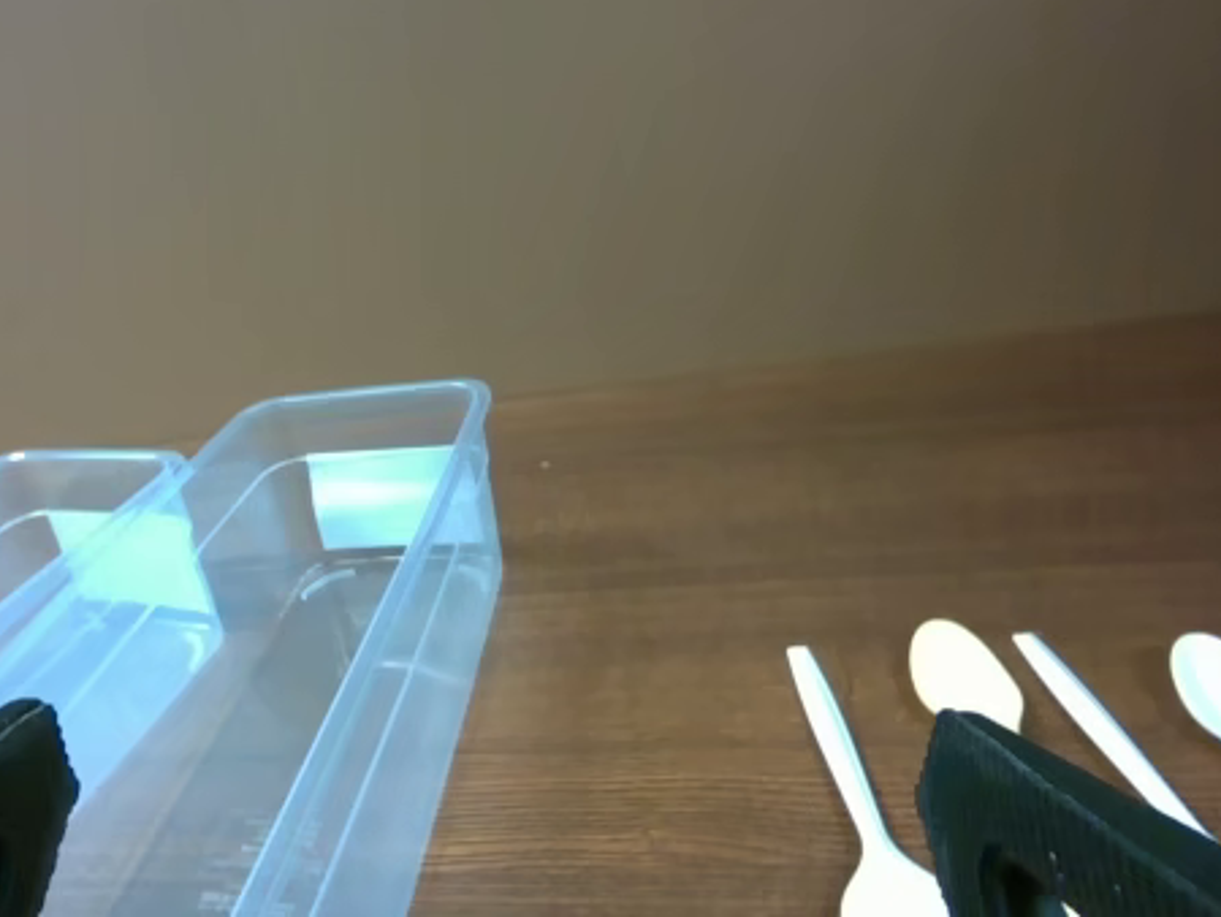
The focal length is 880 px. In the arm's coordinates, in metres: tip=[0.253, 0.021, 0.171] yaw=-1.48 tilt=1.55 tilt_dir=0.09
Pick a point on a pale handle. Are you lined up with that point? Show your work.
Pale handle: at (831, 731)
Spot straight below the gripper: below the image
Gap right in the image ≈ 0.092 m
Gap up in the image ≈ 0.169 m
Image right, in the arm's axes = (cos(yaw), sin(yaw)) = (cos(-1.48), sin(-1.48)) = (0.091, -0.996)
Image up, in the arm's axes = (-sin(yaw), cos(yaw)) = (0.996, 0.091)
Move = gap right * image right + gap up * image up = 0.092 * (0.091, -0.996) + 0.169 * (0.996, 0.091) = (0.177, -0.076) m
Goal = tip + move = (0.253, 0.021) + (0.177, -0.076) = (0.430, -0.055) m
Distance to move = sqrt(0.177^2 + (-0.076)^2) = 0.193 m
Lined up (within 0.02 m)? 0.193 >= 0.02, so no
